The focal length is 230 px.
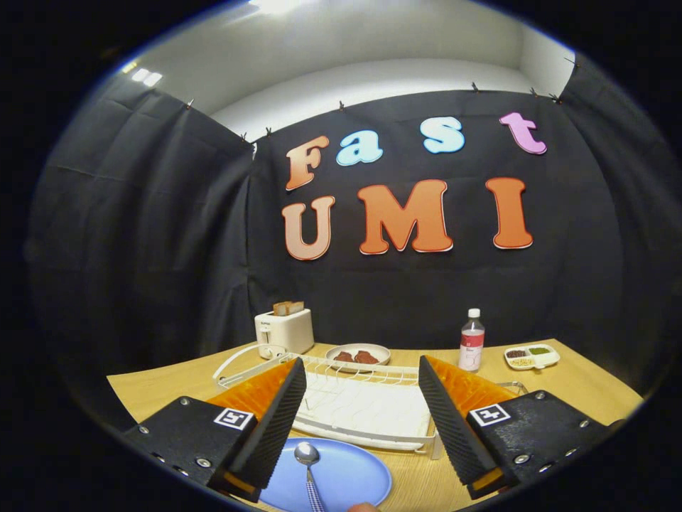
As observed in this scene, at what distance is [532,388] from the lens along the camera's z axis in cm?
26.5

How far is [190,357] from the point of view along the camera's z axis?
0.77 m

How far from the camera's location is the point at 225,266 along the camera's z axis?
40.79 inches

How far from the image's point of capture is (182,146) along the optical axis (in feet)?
2.62

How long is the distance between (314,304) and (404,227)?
500 millimetres

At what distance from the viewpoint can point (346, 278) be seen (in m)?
0.87

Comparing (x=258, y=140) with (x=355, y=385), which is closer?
(x=355, y=385)

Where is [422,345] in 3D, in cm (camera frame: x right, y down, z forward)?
(27.7, 35.6, 71.4)

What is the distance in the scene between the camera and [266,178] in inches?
45.01

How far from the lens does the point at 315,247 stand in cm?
94.7

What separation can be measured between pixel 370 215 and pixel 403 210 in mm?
126

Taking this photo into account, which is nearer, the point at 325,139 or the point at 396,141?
the point at 396,141

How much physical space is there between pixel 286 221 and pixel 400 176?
0.54 meters

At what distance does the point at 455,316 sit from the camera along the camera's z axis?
26.49 inches

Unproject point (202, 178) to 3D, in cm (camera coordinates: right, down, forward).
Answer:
(-67.6, -42.9, 92.2)

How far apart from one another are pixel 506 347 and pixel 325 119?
1.36 m

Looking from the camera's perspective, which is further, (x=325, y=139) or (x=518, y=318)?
(x=325, y=139)
